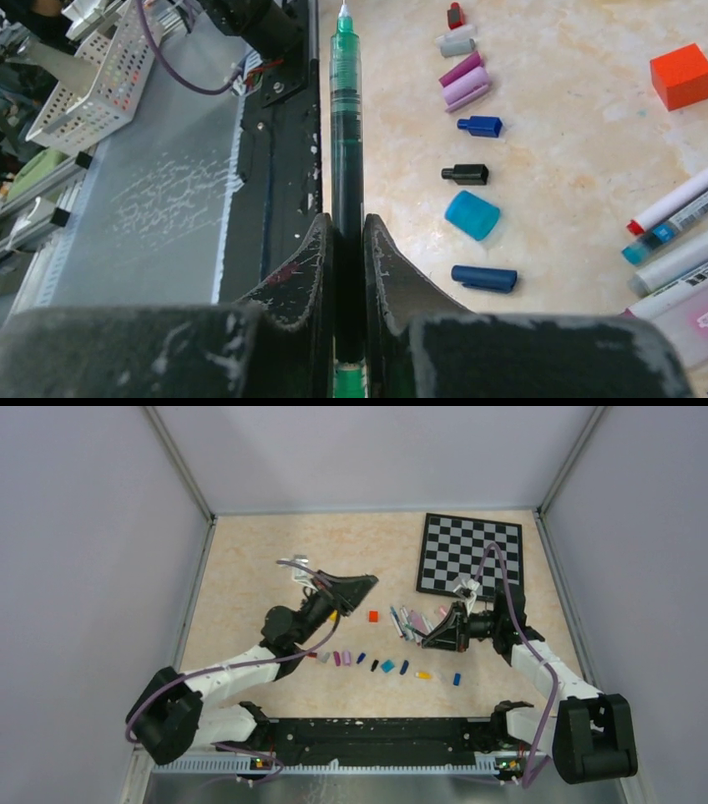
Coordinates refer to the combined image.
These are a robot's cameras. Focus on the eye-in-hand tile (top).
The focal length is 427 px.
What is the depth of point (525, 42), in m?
0.36
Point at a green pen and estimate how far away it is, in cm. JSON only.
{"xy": [344, 94], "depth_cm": 12.6}
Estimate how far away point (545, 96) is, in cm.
32.2
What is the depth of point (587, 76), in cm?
31.0
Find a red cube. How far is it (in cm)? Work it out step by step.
Location: (682, 75)
Opposite edges: (673, 51), (694, 103)
Size in pixels = √((694 − 673)² + (103 − 51)²) = 56 px
Real size ≈ 3.3 cm
Depth = focal length × real size ÷ size in pixels = 427 × 3.3 ÷ 56 = 25.2 cm
